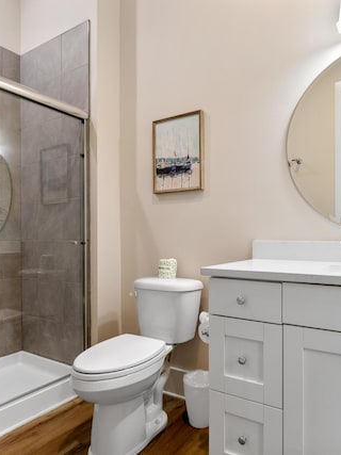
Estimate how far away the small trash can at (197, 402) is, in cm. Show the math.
Edge pixels: (195, 370), (195, 428)
Real span: about 30.5 cm
Apparent span = 428 - 370 = 58 px
Focal length: about 310 px
Depth = focal length * real span / apparent span = 310 * 30.5 / 58 = 163.0 cm
